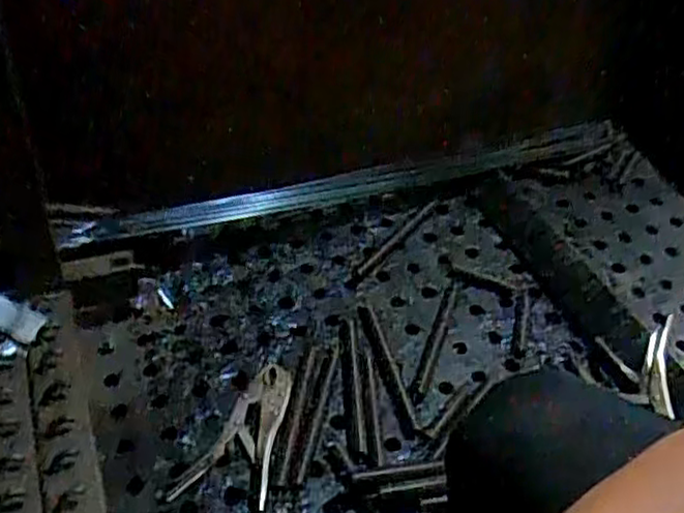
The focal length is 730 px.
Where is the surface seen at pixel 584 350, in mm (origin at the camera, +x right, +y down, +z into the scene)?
(339, 131, 1021)

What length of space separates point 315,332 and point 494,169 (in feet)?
1.379

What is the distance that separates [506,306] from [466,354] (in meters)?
0.107

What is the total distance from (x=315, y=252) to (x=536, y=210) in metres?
0.381

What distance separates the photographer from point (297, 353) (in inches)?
39.18

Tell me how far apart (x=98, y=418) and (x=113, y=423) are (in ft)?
0.060

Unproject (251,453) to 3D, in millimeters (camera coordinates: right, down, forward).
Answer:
(-109, 238, 882)

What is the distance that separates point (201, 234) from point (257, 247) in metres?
0.088

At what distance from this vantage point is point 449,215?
3.869 feet

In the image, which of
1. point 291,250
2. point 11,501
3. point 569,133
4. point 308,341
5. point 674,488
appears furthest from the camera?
point 569,133

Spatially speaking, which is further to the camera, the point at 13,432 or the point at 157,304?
the point at 157,304

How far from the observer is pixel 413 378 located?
998 mm

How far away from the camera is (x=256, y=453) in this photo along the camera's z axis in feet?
2.896

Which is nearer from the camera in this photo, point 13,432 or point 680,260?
point 13,432

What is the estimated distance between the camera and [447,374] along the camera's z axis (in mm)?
991

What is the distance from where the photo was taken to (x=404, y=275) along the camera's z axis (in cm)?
111.0

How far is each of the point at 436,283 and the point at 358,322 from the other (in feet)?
0.460

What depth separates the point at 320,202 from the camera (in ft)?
3.697

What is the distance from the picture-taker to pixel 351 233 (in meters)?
1.148

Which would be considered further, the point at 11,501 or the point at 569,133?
the point at 569,133

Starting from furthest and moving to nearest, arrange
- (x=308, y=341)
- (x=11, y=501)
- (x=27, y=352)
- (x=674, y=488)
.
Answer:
(x=308, y=341) → (x=27, y=352) → (x=11, y=501) → (x=674, y=488)

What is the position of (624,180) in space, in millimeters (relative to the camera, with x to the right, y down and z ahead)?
(482, -130, 1246)

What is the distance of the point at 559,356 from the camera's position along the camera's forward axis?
3.342 feet
